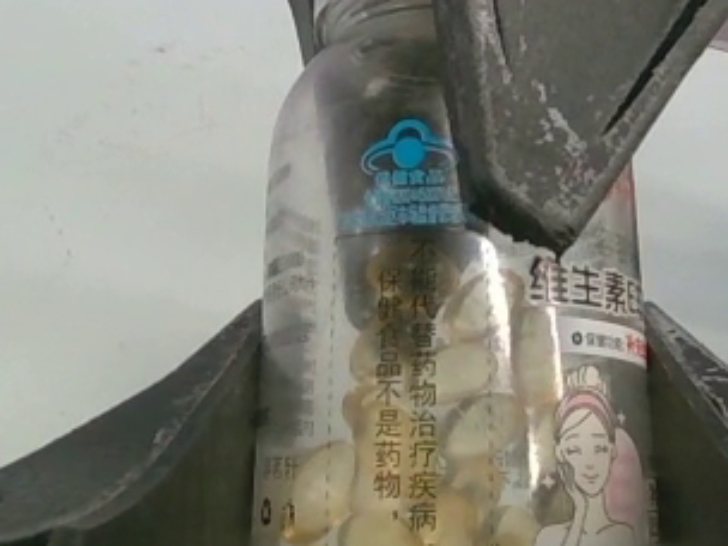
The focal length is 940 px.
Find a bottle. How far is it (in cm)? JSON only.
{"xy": [451, 504], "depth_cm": 10.1}
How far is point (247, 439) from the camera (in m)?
0.098
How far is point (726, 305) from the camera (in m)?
0.555
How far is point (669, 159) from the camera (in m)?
0.642
